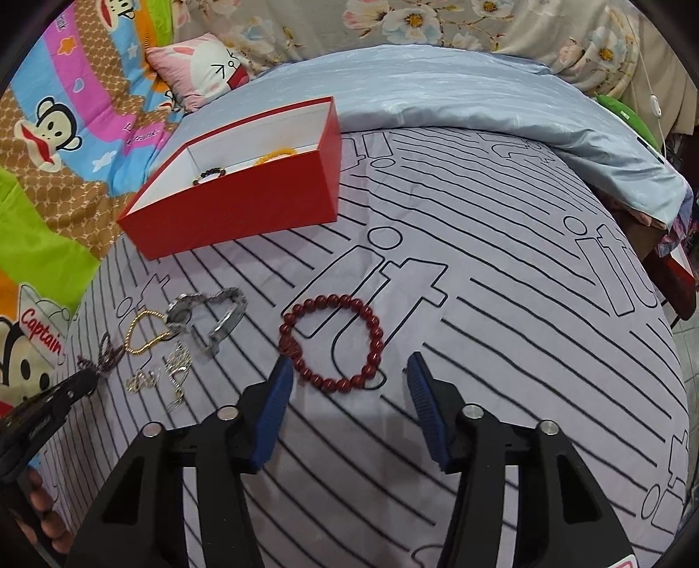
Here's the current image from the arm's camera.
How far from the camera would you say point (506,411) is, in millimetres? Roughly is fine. 114 mm
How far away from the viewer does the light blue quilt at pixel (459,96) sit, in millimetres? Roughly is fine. 316 mm
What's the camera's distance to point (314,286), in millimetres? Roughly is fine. 181 mm
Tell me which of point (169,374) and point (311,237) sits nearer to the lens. Point (169,374)
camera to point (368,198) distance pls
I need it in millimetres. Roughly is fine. 228 mm
